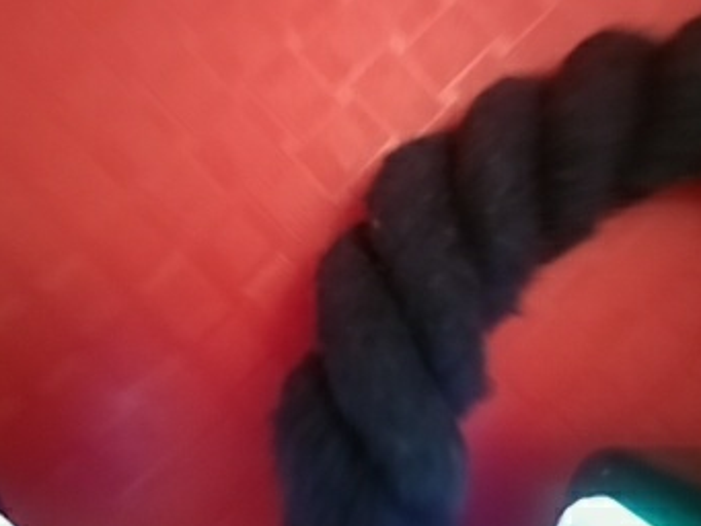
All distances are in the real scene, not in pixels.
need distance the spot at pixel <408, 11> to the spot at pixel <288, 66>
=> 0.021 m
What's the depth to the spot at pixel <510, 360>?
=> 0.101 m
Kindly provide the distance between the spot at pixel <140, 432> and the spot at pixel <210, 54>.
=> 0.060 m
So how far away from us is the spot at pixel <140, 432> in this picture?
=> 0.102 m
